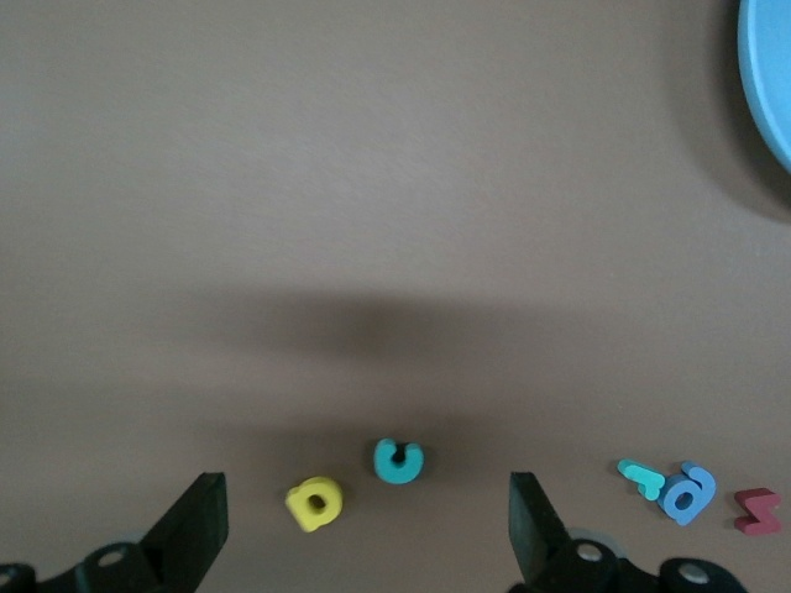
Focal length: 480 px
### left or right of the jaws: the blue letter near 685,489
right

### From the tips of the fingers, how far forward along the approach axis is the blue letter near 685,489 in cm? A rough figure will do. Number only.
10

